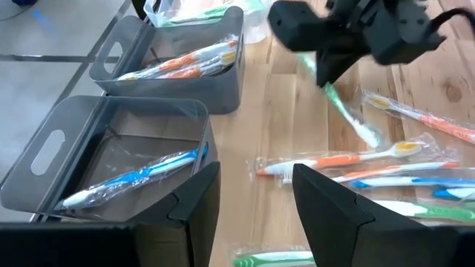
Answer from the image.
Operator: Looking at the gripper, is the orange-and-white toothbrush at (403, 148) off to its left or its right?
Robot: Right
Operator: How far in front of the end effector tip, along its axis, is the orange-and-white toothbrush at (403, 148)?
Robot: ~15.3 centimetres
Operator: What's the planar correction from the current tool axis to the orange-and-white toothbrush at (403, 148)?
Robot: 17.5 centimetres right, then 5.0 centimetres down
